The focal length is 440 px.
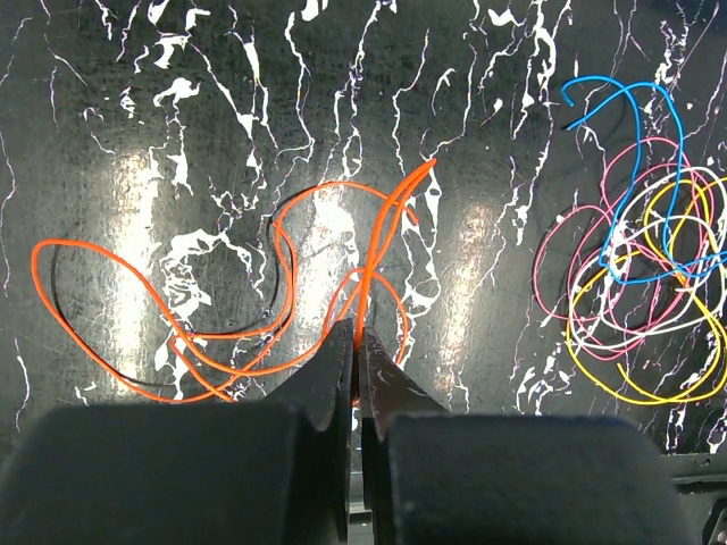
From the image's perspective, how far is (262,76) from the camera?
0.229 meters

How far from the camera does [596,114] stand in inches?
11.46

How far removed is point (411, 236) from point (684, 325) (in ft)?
0.811

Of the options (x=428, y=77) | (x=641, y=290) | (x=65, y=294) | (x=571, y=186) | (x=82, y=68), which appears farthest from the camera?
(x=641, y=290)

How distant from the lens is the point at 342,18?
0.232 m

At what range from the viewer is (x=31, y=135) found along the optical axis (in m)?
0.206

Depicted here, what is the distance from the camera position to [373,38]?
0.239 m

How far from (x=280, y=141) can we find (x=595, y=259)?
0.234 m

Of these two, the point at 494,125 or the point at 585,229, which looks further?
the point at 585,229

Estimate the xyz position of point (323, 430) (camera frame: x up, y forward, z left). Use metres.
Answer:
(-0.023, 0.066, 0.006)

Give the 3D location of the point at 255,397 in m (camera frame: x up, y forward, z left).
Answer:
(-0.075, 0.273, 0.068)

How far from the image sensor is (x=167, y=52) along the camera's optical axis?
0.701 feet

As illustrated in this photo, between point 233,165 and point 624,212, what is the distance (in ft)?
0.880

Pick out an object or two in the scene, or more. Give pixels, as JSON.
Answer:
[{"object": "orange cable", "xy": [386, 221]}]

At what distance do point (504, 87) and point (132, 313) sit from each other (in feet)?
0.830

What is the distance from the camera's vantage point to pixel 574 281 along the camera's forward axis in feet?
1.049

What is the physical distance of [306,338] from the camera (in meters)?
0.273

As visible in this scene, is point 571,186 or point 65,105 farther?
point 571,186
